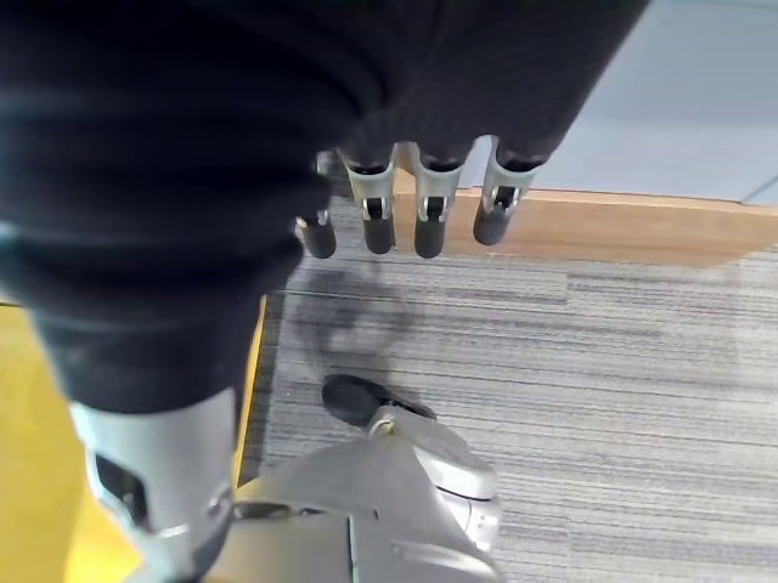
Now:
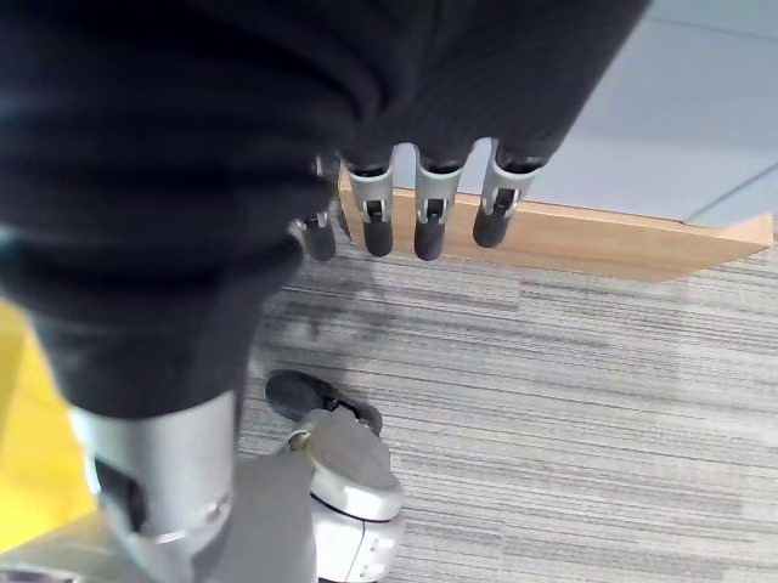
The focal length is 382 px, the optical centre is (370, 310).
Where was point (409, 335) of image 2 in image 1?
[457, 335]
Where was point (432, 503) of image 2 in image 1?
hidden
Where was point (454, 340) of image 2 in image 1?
[503, 337]
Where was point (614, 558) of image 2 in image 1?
[685, 550]
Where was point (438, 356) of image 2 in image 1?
[488, 354]
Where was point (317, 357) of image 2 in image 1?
[369, 361]
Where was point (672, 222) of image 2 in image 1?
[729, 203]
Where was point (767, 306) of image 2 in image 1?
out of view
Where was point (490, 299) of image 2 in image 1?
[537, 294]
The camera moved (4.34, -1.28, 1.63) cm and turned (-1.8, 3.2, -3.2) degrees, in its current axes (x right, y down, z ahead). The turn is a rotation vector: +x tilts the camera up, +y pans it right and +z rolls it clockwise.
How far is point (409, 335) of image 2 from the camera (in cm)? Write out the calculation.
In image 1: (457, 335)
Lens distortion: small
Without the rotation = (457, 335) rotated by (1.8, -3.2, 3.2) degrees = (434, 327)
Disparity in x = 434 - 409 = 25 px
Pixels from centre = 434 - 370 = 64 px
Depth = (focal length * move right - pixels from centre * move ahead) / disparity = (382 * 4.34 - 64 * 1.63) / 25 = (1657.88 - 104.32) / 25 = 1553.56 / 25 = 62.1 cm
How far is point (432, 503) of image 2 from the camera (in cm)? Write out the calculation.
In image 1: hidden, so can't triangulate
Depth ~ 59.0 cm
